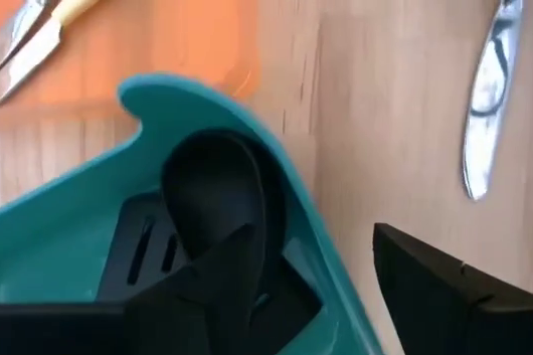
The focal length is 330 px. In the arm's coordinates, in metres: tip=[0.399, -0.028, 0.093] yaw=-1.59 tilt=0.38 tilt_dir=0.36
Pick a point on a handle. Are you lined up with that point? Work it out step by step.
Handle: pixel (64, 14)
Spot straight below the gripper: (327, 214)
Gap right in the image ≈ -0.175 m
Gap up in the image ≈ 0.135 m
Image right, in the arm's axes = (cos(yaw), sin(yaw)) = (cos(-1.59), sin(-1.59)) = (-0.019, -1.000)
Image up, in the arm's axes = (-sin(yaw), cos(yaw)) = (1.000, -0.019)
Move = gap right × image right + gap up × image up = -0.175 × (-0.019, -1.000) + 0.135 × (1.000, -0.019) = (0.138, 0.172) m
Target = tip + move = (0.399, -0.028) + (0.138, 0.172) = (0.537, 0.144) m
Distance to move = √(0.138² + 0.172²) = 0.221 m
Lined up (within 0.02 m)? 0.221 ≥ 0.02, so no
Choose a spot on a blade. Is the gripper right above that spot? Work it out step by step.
Blade: pixel (24, 63)
Spot straight below the gripper: (327, 214)
Gap right in the image ≈ -0.208 m
Gap up in the image ≈ 0.104 m
Image right, in the arm's axes = (cos(yaw), sin(yaw)) = (cos(-1.59), sin(-1.59)) = (-0.019, -1.000)
Image up, in the arm's axes = (-sin(yaw), cos(yaw)) = (1.000, -0.019)
Move = gap right × image right + gap up × image up = -0.208 × (-0.019, -1.000) + 0.104 × (1.000, -0.019) = (0.108, 0.206) m
Target = tip + move = (0.399, -0.028) + (0.108, 0.206) = (0.507, 0.178) m
Distance to move = √(0.108² + 0.206²) = 0.233 m
Lined up (within 0.02 m)? 0.233 ≥ 0.02, so no
